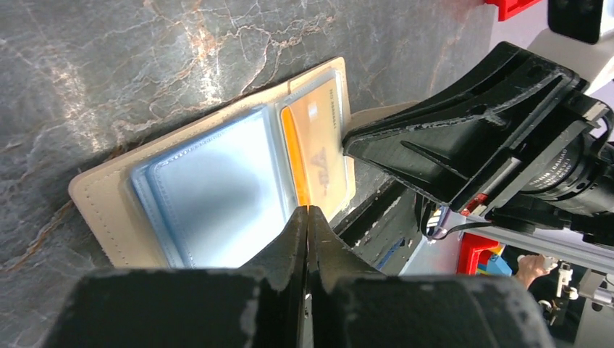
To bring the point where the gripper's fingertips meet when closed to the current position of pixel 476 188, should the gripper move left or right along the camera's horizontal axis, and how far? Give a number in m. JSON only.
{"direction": "right", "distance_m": 0.105}

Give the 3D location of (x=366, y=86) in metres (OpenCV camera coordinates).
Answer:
(0.039, -0.065, 0.229)

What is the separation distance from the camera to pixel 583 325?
0.912 metres

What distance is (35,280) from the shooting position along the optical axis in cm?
9.2

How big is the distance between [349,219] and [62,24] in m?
0.223

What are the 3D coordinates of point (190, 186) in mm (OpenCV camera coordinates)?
(-45, 4, 117)

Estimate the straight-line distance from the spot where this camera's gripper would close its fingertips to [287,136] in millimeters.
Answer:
40

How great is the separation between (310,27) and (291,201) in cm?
9.4

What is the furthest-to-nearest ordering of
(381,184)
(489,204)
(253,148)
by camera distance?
1. (381,184)
2. (489,204)
3. (253,148)

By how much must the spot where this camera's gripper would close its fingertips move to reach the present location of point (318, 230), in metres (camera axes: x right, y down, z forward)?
(0.004, 0.001, -0.040)

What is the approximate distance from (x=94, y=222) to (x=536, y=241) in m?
0.799

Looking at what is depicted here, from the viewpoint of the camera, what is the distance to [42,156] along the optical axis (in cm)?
8.8

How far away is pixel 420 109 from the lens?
0.649ft

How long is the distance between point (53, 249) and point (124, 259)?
2.0cm

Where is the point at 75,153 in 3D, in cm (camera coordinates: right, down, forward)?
(-7.2, -0.7, 9.4)

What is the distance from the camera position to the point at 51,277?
95 mm

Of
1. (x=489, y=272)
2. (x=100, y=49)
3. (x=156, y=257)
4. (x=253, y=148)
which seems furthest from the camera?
(x=489, y=272)

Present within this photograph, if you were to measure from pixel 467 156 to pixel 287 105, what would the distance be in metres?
0.121

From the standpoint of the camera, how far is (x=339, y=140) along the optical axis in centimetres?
20.2

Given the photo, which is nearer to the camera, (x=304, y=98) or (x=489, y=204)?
(x=304, y=98)

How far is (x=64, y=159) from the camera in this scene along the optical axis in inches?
3.62

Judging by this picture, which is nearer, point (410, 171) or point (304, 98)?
point (304, 98)

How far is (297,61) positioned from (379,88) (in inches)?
4.03

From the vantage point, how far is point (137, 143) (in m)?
0.108

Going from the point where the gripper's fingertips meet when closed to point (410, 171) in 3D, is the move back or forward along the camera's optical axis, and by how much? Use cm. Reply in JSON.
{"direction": "forward", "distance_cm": 5.9}

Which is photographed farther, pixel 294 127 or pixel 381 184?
pixel 381 184

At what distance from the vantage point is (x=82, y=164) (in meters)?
0.096
